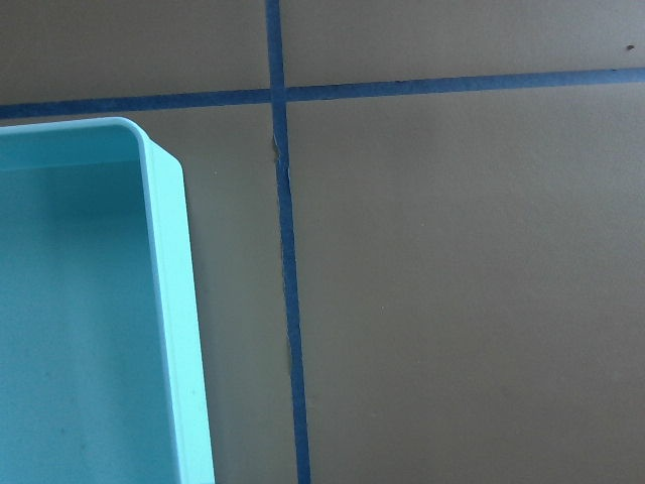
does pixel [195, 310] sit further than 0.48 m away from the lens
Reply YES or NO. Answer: NO.
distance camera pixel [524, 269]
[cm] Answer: 35.6 cm.
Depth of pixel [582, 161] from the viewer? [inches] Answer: 13.8 in.
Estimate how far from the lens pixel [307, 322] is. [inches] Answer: 13.9 in.
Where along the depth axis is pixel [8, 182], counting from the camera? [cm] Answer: 33.4 cm.
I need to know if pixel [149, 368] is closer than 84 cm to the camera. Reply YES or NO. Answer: YES.
